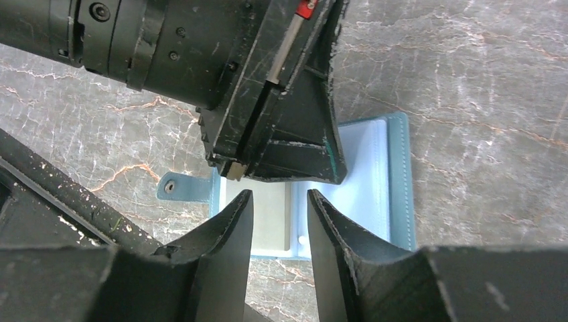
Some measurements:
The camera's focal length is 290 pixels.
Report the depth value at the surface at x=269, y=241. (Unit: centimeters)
21.9cm.
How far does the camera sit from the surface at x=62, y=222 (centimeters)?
28.0cm.
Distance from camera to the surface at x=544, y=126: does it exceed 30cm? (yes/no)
No.
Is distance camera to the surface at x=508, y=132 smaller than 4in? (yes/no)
No.
